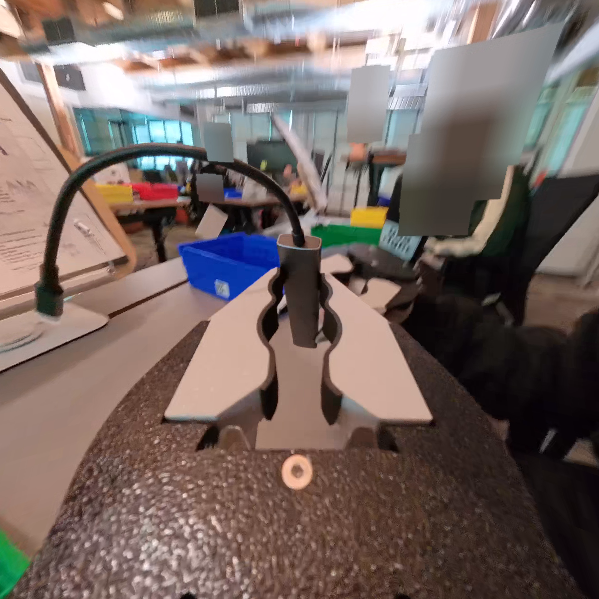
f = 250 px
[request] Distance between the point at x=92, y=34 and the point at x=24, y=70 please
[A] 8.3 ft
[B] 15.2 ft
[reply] [A]
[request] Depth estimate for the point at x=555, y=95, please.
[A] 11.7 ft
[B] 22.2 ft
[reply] [A]
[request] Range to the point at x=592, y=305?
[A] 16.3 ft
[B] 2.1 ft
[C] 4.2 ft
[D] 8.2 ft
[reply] [D]
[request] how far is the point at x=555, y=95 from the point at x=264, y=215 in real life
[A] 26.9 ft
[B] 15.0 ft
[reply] [B]
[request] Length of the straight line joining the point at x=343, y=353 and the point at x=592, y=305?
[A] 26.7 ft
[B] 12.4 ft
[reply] [B]
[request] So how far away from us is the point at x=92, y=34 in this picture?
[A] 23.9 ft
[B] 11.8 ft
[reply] [B]
